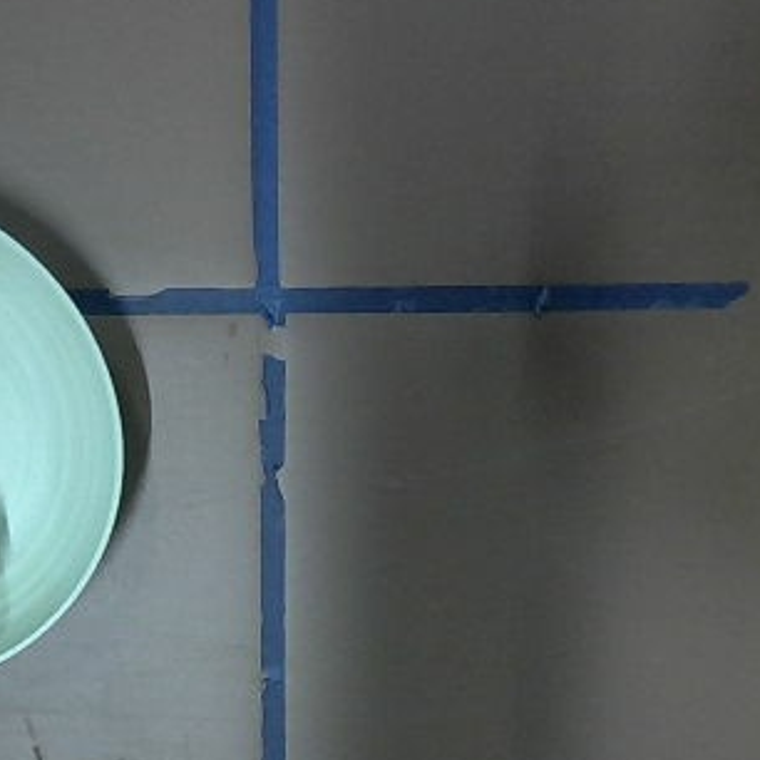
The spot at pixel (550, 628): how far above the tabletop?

0.0 centimeters

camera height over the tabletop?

46.0 centimeters

